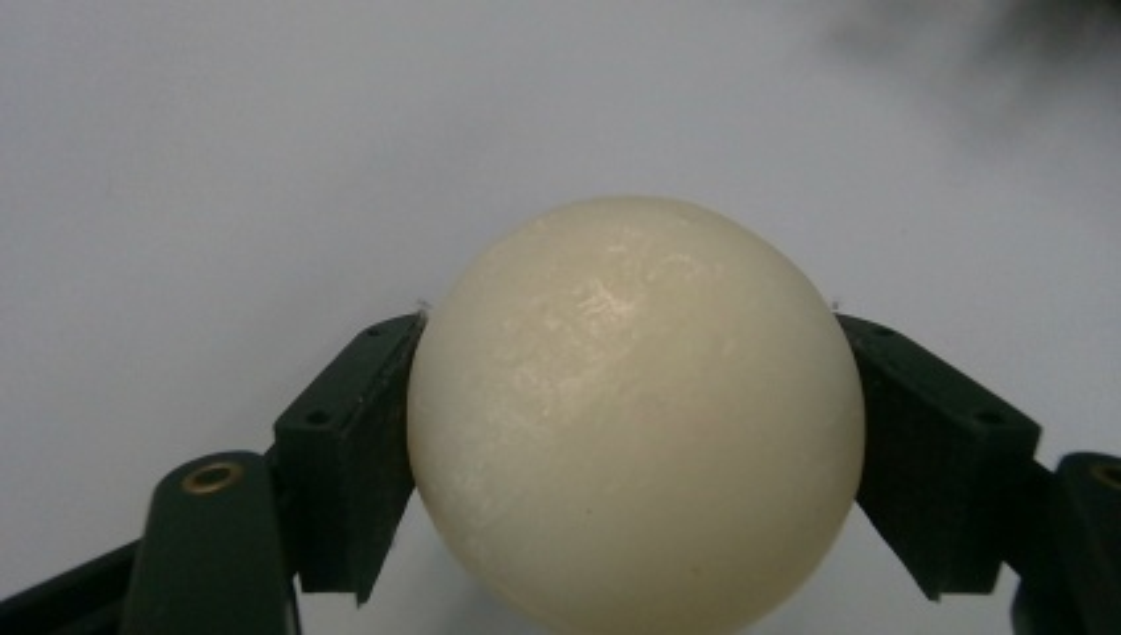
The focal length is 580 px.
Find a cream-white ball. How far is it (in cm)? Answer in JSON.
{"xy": [635, 406], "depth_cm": 6.9}
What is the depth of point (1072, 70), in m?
0.214
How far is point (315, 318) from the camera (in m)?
0.166
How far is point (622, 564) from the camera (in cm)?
6.8
